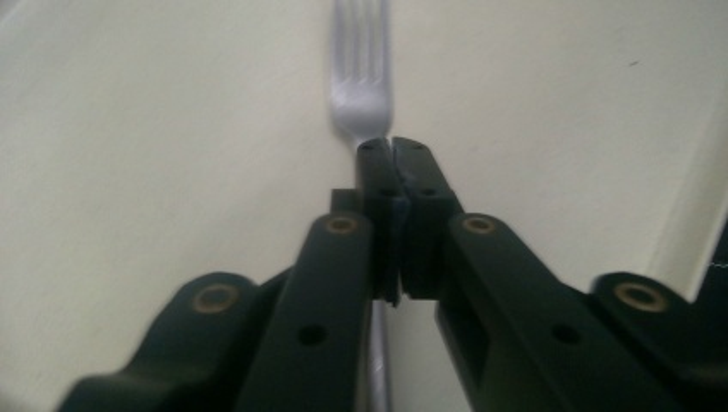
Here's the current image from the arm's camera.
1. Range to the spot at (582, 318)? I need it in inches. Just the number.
2.2
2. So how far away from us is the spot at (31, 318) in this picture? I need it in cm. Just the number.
11.5
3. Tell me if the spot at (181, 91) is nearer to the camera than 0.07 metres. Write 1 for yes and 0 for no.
0
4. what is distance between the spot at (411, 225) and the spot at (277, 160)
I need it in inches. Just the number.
2.7
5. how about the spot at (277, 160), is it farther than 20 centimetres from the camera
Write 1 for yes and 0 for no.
0
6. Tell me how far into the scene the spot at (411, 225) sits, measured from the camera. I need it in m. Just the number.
0.085
